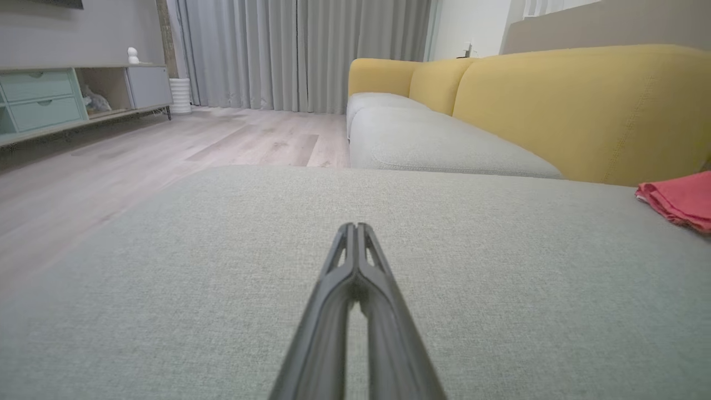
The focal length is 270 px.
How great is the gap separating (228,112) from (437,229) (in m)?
3.540

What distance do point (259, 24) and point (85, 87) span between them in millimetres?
2053

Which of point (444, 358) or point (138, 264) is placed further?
point (138, 264)

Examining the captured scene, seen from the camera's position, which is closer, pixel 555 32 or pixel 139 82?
pixel 555 32

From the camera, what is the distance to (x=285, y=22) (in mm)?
3215

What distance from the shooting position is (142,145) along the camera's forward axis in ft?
5.962

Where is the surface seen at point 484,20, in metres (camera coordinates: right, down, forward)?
(0.929, -1.377, 1.897)

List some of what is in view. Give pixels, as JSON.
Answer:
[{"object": "garment", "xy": [680, 200]}]

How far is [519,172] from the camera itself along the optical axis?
0.697 m

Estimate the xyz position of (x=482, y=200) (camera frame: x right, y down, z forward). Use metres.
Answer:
(0.178, -0.016, 0.374)

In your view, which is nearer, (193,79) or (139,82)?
(139,82)

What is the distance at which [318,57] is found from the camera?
340.7 centimetres

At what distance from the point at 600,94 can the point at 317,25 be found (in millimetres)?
3410

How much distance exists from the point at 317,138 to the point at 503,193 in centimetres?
206.9

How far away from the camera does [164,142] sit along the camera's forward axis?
1.903m

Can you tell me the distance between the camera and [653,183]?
1.327ft

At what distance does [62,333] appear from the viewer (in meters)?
0.179

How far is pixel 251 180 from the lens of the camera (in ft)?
1.391
